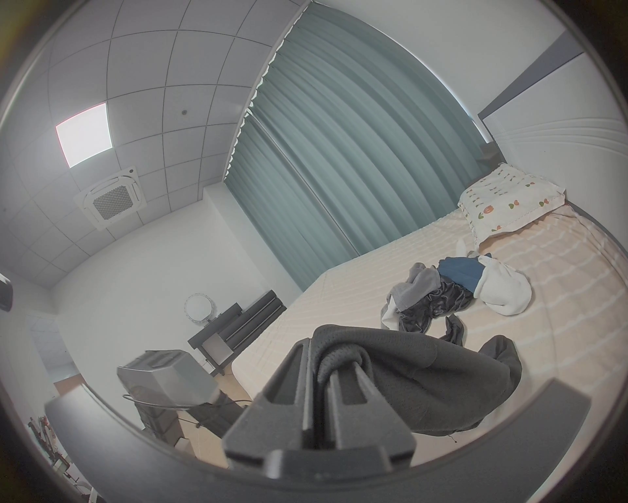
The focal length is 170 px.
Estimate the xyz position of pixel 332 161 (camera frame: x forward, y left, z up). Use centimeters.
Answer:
(169.7, -21.5, 97.4)

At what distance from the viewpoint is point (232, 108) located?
5.812ft

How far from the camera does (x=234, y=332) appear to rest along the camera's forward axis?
2.40 meters

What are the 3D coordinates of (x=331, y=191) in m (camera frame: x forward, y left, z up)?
(1.893, -0.218, 0.694)

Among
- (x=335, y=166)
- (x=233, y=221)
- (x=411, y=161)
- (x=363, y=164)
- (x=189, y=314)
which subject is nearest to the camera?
(x=411, y=161)

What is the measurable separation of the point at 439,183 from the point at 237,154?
2.95 m

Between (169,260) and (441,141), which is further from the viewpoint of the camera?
(169,260)

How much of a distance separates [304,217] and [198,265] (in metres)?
2.17

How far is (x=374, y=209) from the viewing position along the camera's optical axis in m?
1.70

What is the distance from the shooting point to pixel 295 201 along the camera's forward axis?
230.6 centimetres

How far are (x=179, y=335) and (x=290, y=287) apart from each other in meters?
2.21

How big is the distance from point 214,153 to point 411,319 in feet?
10.72

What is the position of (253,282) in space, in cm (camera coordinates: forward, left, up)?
(321.1, 116.8, -59.9)

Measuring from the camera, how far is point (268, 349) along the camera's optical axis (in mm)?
1023

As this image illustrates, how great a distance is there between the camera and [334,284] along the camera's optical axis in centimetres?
142.8

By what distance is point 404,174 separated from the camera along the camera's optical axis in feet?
4.43

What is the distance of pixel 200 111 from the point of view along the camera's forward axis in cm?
147.6

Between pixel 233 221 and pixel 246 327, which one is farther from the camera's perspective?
pixel 233 221

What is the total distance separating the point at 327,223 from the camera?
2.16m

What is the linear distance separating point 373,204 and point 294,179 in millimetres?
1069

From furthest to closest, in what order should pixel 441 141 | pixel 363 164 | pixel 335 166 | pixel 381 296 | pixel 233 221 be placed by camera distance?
1. pixel 233 221
2. pixel 335 166
3. pixel 363 164
4. pixel 441 141
5. pixel 381 296

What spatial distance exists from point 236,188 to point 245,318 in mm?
2400

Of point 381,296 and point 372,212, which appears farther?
point 372,212
